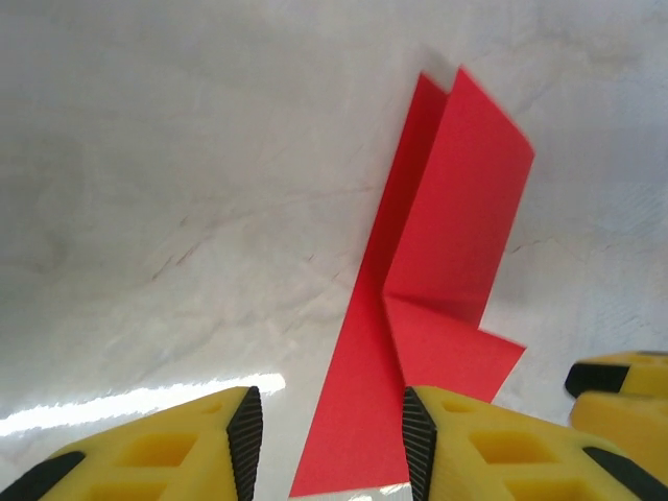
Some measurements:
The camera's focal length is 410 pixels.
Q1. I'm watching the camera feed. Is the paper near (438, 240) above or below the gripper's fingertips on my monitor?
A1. Above.

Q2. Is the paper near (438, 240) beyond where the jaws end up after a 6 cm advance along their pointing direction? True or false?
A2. True.

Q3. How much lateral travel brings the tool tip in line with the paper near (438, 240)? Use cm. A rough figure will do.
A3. Right: 5 cm.

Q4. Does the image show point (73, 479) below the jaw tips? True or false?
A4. True.

